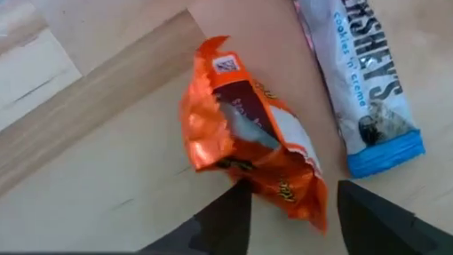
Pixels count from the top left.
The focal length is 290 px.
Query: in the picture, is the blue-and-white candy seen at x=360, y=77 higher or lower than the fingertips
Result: In the picture, the blue-and-white candy seen at x=360, y=77 appears higher than the fingertips.
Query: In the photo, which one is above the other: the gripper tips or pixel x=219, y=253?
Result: In the photo, the gripper tips are above pixel x=219, y=253.
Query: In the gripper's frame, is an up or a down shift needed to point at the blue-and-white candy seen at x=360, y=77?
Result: It's up in the gripper's frame.
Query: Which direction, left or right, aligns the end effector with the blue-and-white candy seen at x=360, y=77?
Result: Confirmed: right.
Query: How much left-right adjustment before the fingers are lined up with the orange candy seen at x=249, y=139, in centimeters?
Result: I'd say 1.6 cm to the left.
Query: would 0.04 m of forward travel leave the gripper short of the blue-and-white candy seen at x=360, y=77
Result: No.
